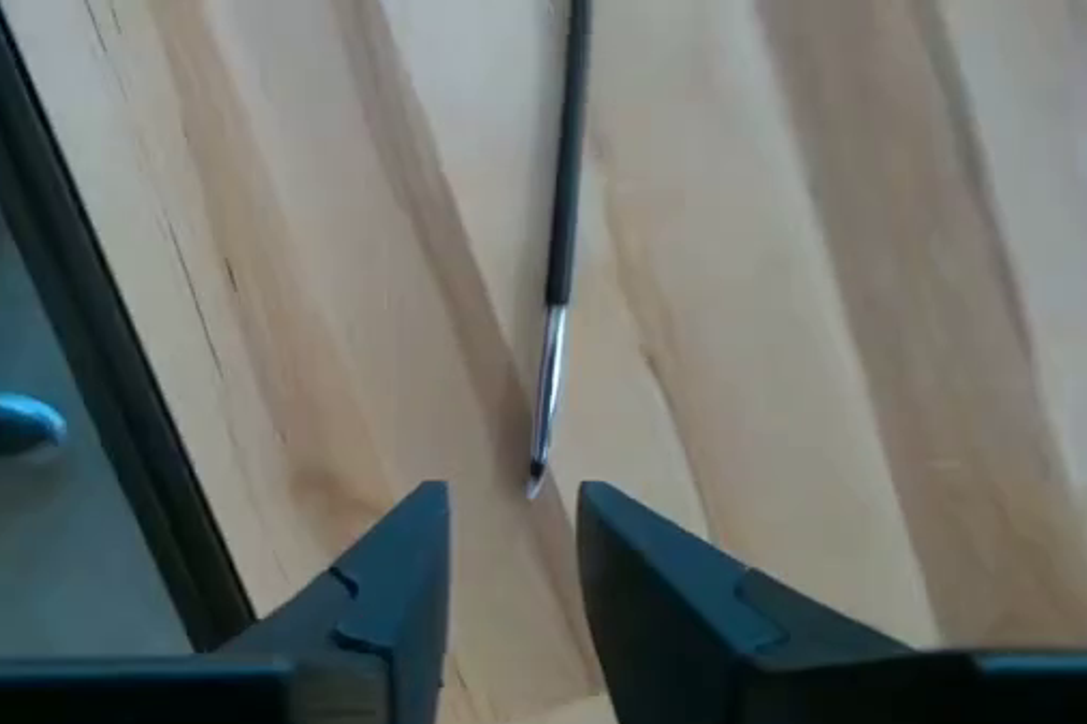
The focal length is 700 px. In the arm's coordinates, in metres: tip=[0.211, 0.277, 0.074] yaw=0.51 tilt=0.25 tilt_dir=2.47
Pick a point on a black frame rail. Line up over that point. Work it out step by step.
Black frame rail: at (80, 301)
Where the gripper would land: (525, 412)
Error right in the image ≈ -0.125 m
Error up in the image ≈ 0.030 m
Image right, in the arm's axes = (cos(yaw), sin(yaw)) = (cos(0.51), sin(0.51)) = (0.873, 0.488)
Image up, in the arm's axes = (-sin(yaw), cos(yaw)) = (-0.488, 0.873)
Move = error right × image right + error up × image up = -0.125 × (0.873, 0.488) + 0.030 × (-0.488, 0.873) = (-0.124, -0.035) m
New position = tip + move = (0.211, 0.277) + (-0.124, -0.035) = (0.087, 0.242) m
Distance to move = √((-0.124)² + (-0.035)²) = 0.129 m
Lined up before the move (within 0.02 m)? 0.129 ≥ 0.02, so no
